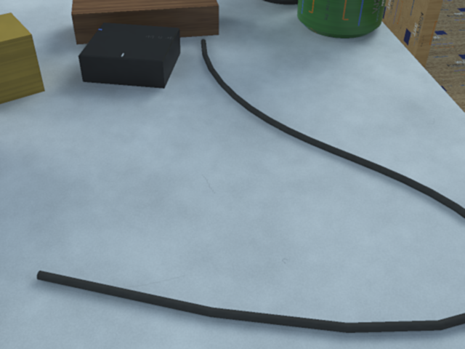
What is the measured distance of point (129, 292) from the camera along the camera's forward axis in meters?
0.239

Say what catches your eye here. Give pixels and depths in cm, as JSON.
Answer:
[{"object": "box", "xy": [131, 55], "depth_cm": 37.6}]

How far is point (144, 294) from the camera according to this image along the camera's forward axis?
0.782 feet

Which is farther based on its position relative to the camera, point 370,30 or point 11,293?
point 370,30

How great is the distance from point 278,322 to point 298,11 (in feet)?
1.036

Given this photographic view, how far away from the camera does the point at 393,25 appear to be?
2182 millimetres

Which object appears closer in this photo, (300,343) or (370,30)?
(300,343)

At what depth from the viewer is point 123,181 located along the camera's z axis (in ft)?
0.999

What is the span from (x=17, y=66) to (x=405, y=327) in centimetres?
28.7

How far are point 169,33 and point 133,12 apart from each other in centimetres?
4.5

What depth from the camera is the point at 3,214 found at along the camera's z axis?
282 mm

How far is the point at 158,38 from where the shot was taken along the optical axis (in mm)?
398

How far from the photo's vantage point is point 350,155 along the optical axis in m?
0.320

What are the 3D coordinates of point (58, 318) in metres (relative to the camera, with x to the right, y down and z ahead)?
(-0.075, 0.062, 0.233)

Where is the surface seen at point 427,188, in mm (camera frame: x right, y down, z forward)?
(108, 8, 297)

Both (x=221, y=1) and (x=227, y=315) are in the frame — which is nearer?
(x=227, y=315)

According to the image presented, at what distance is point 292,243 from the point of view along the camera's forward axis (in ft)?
0.883

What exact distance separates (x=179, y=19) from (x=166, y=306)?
0.275 meters
